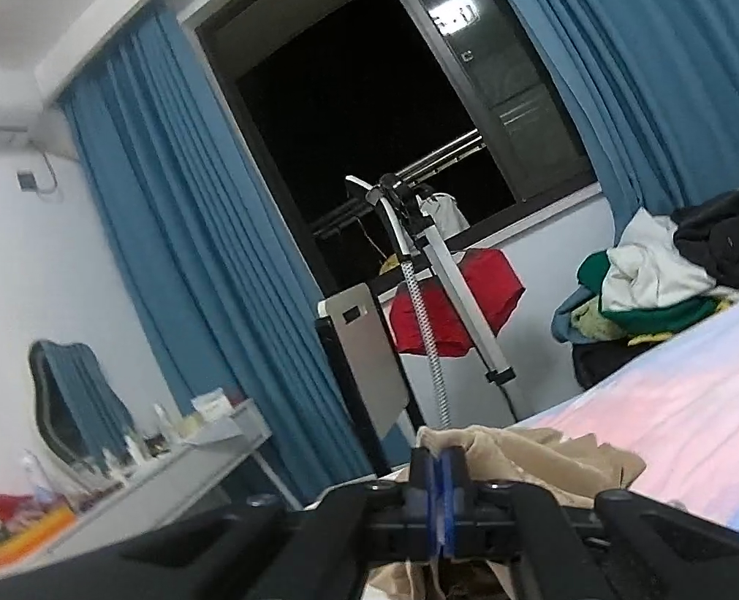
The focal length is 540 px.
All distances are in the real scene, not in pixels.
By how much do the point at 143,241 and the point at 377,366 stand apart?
4.741ft

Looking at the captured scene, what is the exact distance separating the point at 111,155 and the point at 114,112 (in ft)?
0.692

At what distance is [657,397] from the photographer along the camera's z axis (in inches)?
22.66

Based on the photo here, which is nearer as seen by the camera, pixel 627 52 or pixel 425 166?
pixel 627 52

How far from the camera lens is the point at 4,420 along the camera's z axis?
59.51 inches

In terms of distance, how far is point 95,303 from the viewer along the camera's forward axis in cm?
221.0

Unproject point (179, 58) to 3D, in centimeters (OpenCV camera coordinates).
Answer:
(-85.8, -107.0, 214.3)

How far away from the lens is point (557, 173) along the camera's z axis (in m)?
1.922

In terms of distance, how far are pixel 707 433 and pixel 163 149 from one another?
7.778ft

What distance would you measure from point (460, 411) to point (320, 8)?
1796 mm

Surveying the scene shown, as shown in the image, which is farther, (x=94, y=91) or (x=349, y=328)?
(x=94, y=91)

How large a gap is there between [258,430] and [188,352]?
48.7cm

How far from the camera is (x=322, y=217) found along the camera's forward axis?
2439 millimetres

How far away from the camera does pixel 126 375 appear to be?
220.6cm

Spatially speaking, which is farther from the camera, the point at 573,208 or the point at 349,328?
the point at 573,208

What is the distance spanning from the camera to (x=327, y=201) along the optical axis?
2421mm

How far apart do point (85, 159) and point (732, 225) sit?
8.562ft

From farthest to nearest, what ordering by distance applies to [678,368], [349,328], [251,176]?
[251,176]
[349,328]
[678,368]

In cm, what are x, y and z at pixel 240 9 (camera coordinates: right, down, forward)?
(-61.1, -130.9, 217.0)

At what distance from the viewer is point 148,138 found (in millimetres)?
2272

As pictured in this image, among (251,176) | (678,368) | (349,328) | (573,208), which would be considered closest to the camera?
(678,368)

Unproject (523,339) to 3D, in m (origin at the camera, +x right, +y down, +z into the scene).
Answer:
(0.544, 0.139, 1.886)

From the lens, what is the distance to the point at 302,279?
7.272ft
